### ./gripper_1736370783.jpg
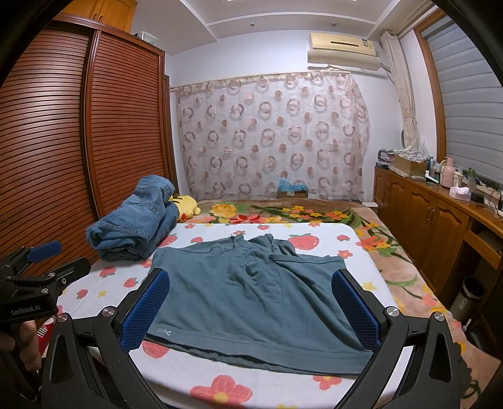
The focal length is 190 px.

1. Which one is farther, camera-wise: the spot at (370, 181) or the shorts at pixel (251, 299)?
the spot at (370, 181)
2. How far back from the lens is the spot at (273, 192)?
2.23 m
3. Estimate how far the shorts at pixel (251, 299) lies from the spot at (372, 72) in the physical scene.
2.59 m
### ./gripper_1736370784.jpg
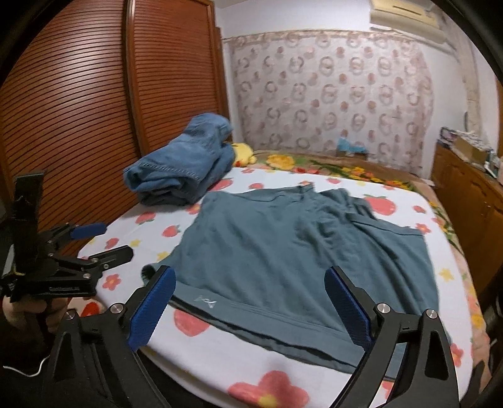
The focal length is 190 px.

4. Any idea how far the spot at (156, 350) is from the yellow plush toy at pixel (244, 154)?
1.21 m
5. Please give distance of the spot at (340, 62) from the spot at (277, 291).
2.16 m
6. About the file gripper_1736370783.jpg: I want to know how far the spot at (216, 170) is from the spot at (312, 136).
1.16 m
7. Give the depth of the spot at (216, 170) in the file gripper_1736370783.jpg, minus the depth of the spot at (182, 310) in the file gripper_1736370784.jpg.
2.08 m
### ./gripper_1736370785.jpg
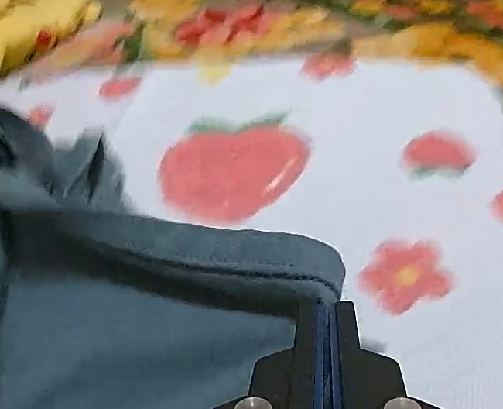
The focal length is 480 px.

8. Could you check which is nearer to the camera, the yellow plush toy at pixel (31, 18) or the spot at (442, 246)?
the spot at (442, 246)
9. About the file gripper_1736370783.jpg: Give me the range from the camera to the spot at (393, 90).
1.49 m
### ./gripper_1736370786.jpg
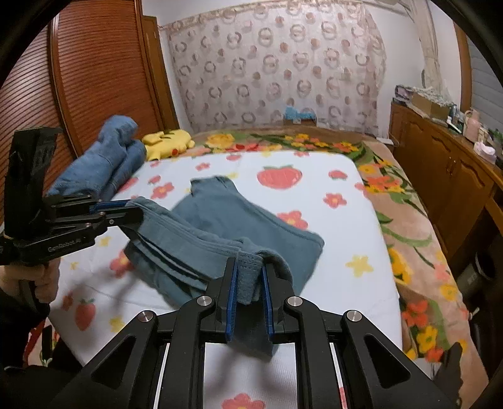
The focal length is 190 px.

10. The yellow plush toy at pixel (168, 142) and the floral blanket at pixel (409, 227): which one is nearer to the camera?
the floral blanket
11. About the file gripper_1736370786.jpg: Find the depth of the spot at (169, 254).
0.17 m
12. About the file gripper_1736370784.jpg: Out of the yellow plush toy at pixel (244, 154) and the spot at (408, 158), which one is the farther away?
the spot at (408, 158)
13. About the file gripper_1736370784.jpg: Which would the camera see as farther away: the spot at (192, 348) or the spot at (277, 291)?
the spot at (277, 291)
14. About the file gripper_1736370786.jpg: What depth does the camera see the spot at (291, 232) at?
0.23 m
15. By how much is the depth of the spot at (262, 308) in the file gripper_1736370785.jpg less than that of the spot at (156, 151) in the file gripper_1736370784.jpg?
0.20 m
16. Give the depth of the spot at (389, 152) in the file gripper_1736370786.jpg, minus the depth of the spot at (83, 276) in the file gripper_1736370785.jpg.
0.79 m
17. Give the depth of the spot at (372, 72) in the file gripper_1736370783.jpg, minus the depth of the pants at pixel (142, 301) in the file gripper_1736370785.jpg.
1.31 m
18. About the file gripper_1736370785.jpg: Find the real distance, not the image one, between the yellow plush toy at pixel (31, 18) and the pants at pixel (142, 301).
1.03 m
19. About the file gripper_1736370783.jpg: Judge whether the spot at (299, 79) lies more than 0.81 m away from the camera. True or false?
true
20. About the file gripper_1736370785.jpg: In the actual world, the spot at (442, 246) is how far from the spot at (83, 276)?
0.15 m
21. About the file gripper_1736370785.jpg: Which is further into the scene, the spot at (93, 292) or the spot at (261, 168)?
the spot at (261, 168)
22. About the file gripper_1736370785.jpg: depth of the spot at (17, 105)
0.35 m
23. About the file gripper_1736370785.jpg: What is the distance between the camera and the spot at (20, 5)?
0.98 m
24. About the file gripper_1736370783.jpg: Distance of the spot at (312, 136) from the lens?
1.94 m
